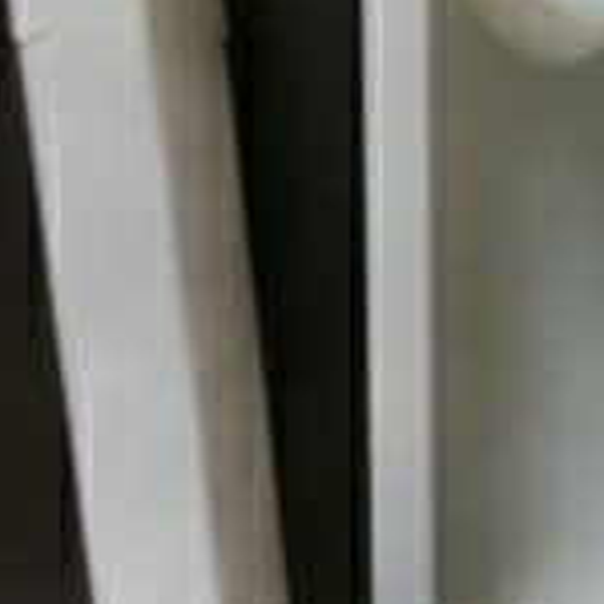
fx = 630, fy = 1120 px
Compute the norm of the vector from the point at (513, 368) to the point at (42, 271). Give it in millimetres. No need to be exact. Number only.

97

What's the camera's distance to the point at (513, 368)? Give it in millimetres. No need to be exact. Number only.

81

The point at (42, 271) is further than the point at (493, 175) by how much? Give it in millimetres. No need to be exact. Number only.

55

Depth to the point at (74, 34), please. Give it in millimetres. No need to be exact. Number only.

95

